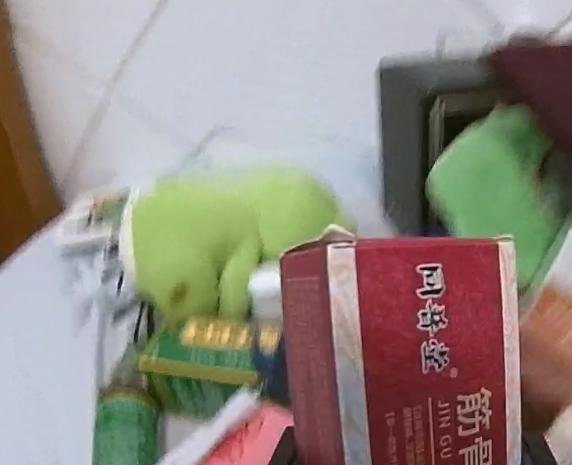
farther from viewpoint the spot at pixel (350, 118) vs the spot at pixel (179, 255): spot at pixel (350, 118)
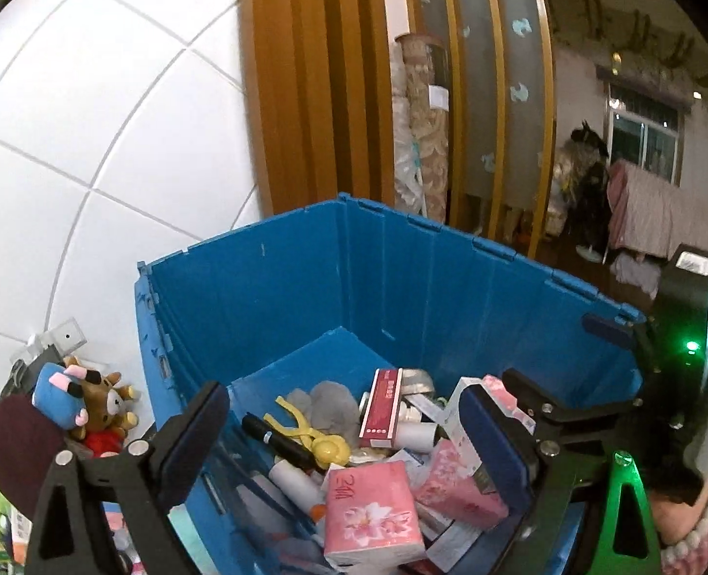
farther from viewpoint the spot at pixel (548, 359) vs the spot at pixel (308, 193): spot at pixel (308, 193)
